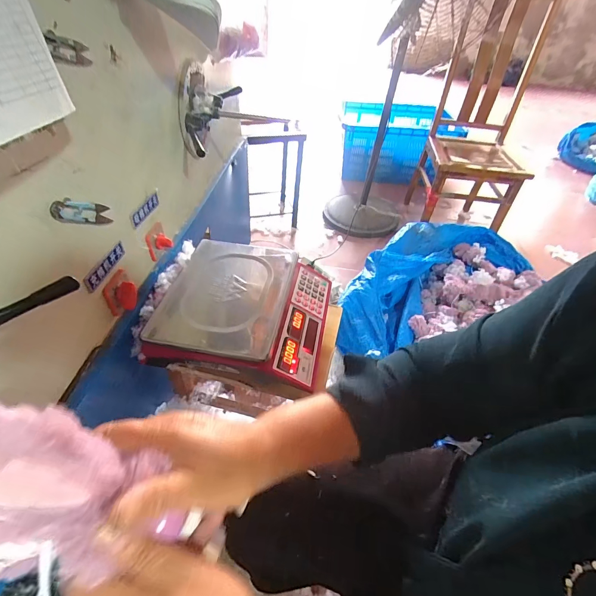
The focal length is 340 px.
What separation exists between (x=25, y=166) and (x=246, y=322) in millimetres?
364

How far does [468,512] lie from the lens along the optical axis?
0.23 m

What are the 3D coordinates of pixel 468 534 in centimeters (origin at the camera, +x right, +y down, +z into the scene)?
(10.8, 14.9, 21.4)

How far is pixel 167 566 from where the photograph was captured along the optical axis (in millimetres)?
192

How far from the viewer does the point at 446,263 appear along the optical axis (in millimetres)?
1521

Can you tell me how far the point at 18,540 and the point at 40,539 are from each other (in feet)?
0.03

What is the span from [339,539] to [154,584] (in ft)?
0.85

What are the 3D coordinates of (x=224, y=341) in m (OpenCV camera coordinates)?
(-0.124, 0.074, 0.570)

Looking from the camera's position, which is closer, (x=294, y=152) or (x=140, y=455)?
(x=140, y=455)

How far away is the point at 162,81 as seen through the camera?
61.9cm

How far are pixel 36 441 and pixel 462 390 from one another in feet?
1.07

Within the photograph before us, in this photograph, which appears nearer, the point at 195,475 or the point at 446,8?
the point at 195,475

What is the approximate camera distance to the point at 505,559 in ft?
0.63

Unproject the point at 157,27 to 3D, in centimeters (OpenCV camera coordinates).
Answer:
(-23.4, -45.0, 56.4)

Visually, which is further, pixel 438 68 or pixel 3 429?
pixel 438 68

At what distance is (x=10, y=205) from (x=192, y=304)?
322 millimetres

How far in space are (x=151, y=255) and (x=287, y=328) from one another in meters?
0.30

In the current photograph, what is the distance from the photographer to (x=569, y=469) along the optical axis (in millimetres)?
179

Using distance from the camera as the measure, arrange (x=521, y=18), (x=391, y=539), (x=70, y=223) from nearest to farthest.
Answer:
1. (x=391, y=539)
2. (x=70, y=223)
3. (x=521, y=18)

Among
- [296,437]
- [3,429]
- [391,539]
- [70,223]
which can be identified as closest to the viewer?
[3,429]

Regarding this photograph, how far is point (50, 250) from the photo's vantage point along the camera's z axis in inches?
16.66

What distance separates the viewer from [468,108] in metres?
1.91

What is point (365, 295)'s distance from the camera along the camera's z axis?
1.22m
